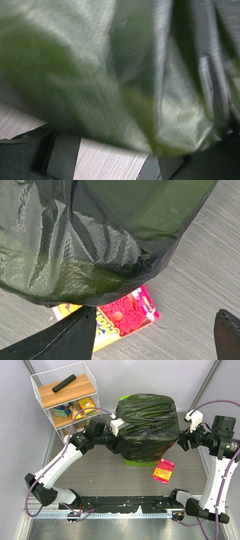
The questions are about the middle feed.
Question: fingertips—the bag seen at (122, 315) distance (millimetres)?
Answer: 303 millimeters

